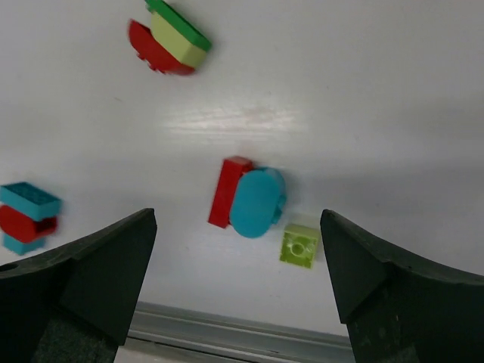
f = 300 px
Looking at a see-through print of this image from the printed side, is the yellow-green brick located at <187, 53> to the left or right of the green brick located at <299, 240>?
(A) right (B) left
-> B
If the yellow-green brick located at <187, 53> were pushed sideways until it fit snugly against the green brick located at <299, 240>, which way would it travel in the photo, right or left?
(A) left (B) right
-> B
